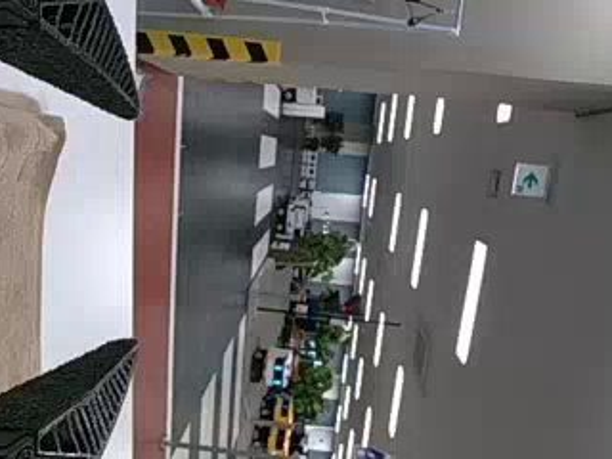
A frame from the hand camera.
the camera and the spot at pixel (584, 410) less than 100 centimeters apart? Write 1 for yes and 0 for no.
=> 0
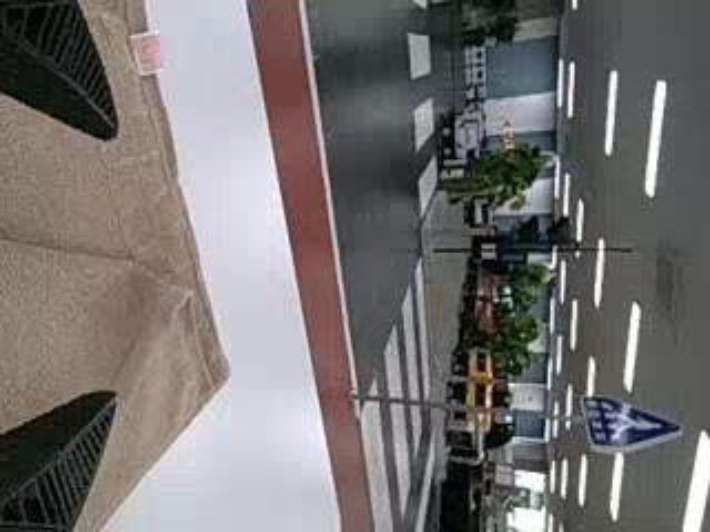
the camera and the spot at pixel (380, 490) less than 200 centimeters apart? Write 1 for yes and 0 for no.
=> 0
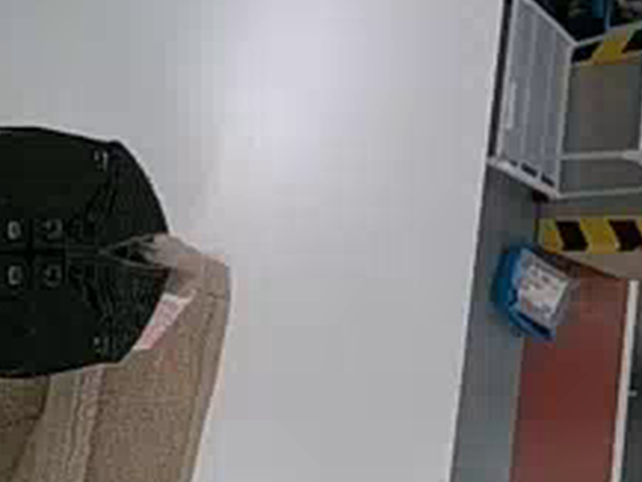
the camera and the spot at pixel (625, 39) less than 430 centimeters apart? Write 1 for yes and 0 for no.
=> 1
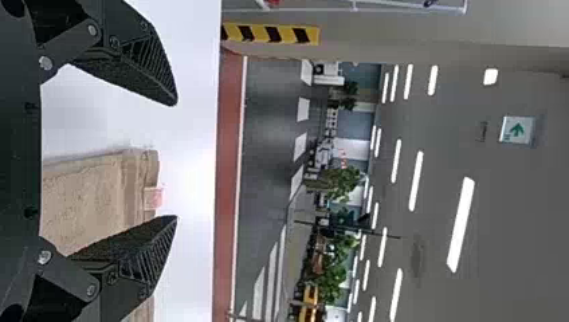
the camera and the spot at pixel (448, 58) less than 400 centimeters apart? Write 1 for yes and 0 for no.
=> 1
